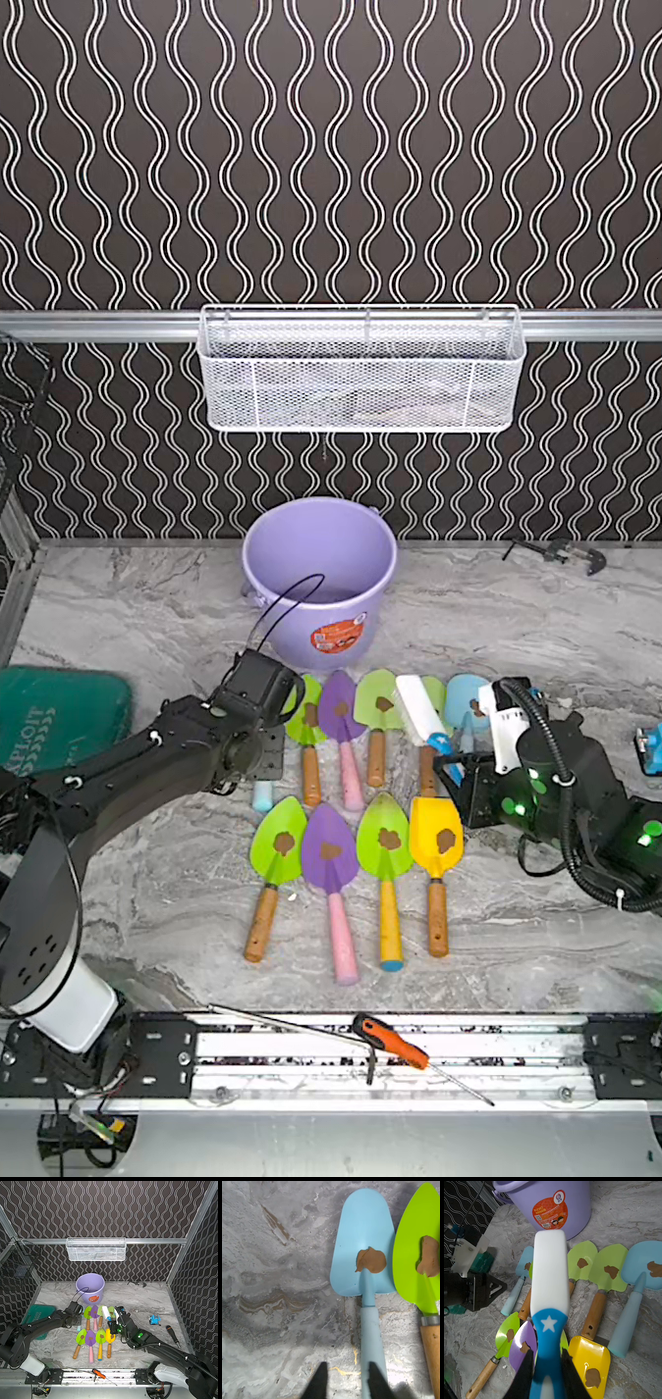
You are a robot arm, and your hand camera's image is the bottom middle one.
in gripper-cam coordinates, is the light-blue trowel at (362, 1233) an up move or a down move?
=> Up
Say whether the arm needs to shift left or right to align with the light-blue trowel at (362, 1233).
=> Right
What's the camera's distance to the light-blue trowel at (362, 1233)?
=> About 13 cm
